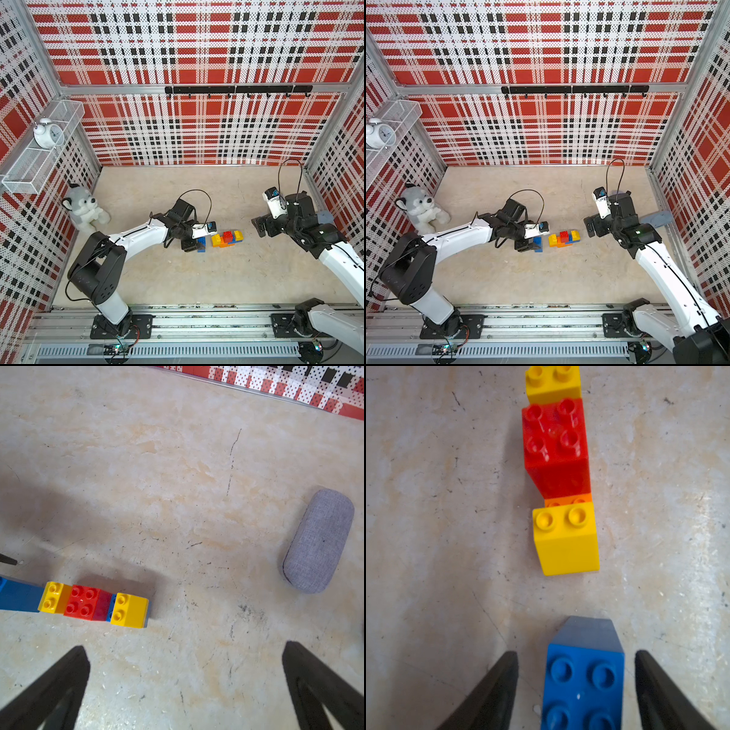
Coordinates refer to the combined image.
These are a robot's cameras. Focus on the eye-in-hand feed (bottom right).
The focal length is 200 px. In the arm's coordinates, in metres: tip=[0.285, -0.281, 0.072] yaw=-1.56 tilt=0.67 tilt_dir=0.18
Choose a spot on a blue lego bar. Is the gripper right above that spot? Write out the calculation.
Blue lego bar: pixel (582, 687)
Going straight down, the gripper lands at: (574, 661)
Error right in the image: about 0.006 m
Error up in the image: about -0.001 m
Image right, in the arm's axes = (cos(yaw), sin(yaw)) = (cos(-1.56), sin(-1.56)) = (0.011, -1.000)
Image up, in the arm's axes = (-sin(yaw), cos(yaw)) = (1.000, 0.011)
Move = error right * image right + error up * image up = 0.006 * (0.011, -1.000) + (-0.001) * (1.000, 0.011) = (-0.001, -0.006) m
New position = tip + move = (0.285, -0.281) + (-0.001, -0.006) = (0.284, -0.287) m
Distance to move = sqrt((-0.001)^2 + (-0.006)^2) = 0.006 m
Lined up (within 0.02 m)? 0.006 < 0.02, so yes
